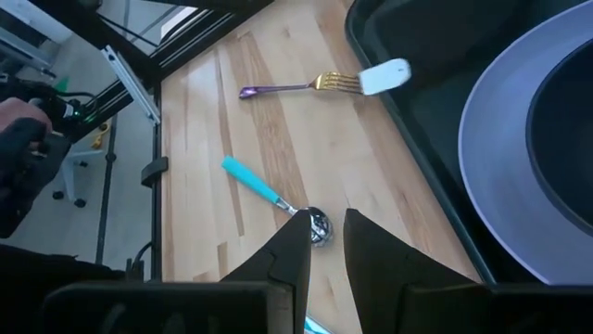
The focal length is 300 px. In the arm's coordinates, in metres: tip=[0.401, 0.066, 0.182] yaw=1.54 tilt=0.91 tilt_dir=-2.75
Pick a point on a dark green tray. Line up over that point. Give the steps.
Dark green tray: at (424, 103)
Going straight down, the gripper lands at: (411, 275)
Gap right in the picture ≈ 0.039 m
Gap up in the picture ≈ 0.167 m
Picture right, in the arm's axes = (cos(yaw), sin(yaw)) = (cos(1.54), sin(1.54)) = (0.031, 1.000)
Picture up, in the arm's axes = (-sin(yaw), cos(yaw)) = (-1.000, 0.031)
Move = gap right * picture right + gap up * picture up = 0.039 * (0.031, 1.000) + 0.167 * (-1.000, 0.031) = (-0.166, 0.044) m
Target = tip + move = (0.401, 0.066) + (-0.166, 0.044) = (0.235, 0.110) m
Length of the move = sqrt((-0.166)^2 + 0.044^2) = 0.172 m
Lined up before the move (within 0.02 m)? 0.172 >= 0.02, so no
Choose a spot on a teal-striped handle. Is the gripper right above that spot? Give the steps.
Teal-striped handle: at (232, 165)
Going straight down, the gripper lands at: (411, 275)
Gap right in the picture ≈ -0.205 m
Gap up in the picture ≈ 0.146 m
Picture right, in the arm's axes = (cos(yaw), sin(yaw)) = (cos(1.54), sin(1.54)) = (0.031, 1.000)
Picture up, in the arm's axes = (-sin(yaw), cos(yaw)) = (-1.000, 0.031)
Move = gap right * picture right + gap up * picture up = -0.205 * (0.031, 1.000) + 0.146 * (-1.000, 0.031) = (-0.152, -0.200) m
Target = tip + move = (0.401, 0.066) + (-0.152, -0.200) = (0.249, -0.134) m
Length of the move = sqrt((-0.152)^2 + (-0.200)^2) = 0.251 m
Lined up (within 0.02 m)? 0.251 >= 0.02, so no
